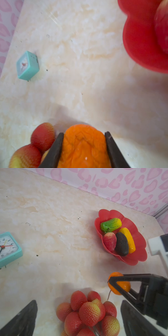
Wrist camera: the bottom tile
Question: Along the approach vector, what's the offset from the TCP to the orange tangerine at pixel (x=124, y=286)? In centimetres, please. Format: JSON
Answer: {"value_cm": 9.3}

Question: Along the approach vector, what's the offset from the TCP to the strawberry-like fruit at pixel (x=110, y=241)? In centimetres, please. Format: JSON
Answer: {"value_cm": 26.0}

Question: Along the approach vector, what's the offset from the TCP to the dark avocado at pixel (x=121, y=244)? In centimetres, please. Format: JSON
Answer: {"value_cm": 27.2}

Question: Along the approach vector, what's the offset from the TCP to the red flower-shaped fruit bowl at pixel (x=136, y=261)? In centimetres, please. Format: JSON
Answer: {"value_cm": 22.1}

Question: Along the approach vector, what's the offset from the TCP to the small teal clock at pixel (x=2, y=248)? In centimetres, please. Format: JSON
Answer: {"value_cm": 13.8}

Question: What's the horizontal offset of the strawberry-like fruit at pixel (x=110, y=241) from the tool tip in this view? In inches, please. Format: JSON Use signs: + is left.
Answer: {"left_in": -4.7}

